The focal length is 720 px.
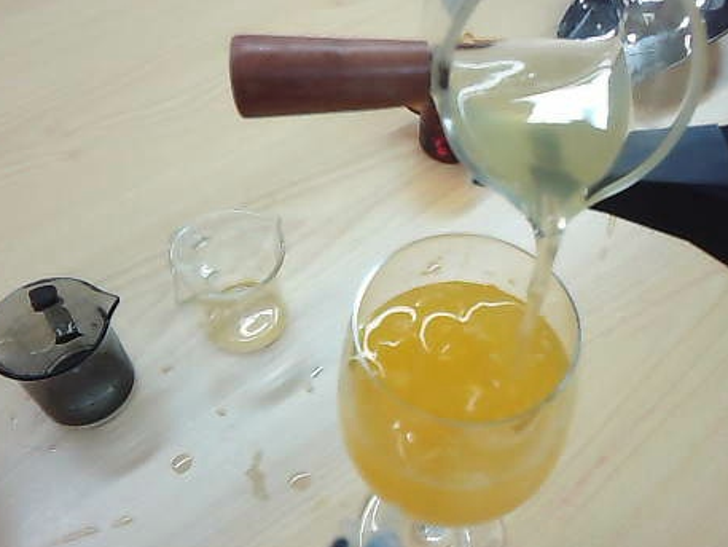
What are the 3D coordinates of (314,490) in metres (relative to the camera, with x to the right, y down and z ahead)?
(-0.025, 0.112, 0.378)

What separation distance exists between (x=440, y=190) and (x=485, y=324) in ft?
0.921

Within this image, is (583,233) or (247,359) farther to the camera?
(583,233)

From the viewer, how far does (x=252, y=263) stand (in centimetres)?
46.7

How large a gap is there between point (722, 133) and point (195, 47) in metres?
0.489

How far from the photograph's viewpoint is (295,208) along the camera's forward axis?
19.48 inches

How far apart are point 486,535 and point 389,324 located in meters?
0.182

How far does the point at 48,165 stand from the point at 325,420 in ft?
0.912

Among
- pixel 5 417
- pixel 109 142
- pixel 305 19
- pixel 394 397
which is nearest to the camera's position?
pixel 394 397

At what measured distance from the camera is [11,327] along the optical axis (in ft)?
1.261

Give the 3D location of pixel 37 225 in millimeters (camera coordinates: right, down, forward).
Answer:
(-210, -31, 490)

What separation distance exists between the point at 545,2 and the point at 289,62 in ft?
1.761

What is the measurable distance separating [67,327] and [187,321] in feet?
0.213

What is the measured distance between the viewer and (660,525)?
36.0cm

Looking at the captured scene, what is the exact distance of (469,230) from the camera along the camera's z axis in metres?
0.480

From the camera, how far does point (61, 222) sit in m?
0.491

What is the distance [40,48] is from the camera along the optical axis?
60.0 cm

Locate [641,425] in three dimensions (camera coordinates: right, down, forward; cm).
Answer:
(15.5, 8.5, 39.3)

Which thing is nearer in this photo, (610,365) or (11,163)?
(610,365)

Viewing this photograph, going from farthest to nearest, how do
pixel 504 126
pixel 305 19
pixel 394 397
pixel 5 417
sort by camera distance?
pixel 305 19 > pixel 5 417 > pixel 394 397 > pixel 504 126

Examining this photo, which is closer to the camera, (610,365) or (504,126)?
(504,126)

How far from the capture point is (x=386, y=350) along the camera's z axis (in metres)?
0.224

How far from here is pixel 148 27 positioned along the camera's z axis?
0.615m
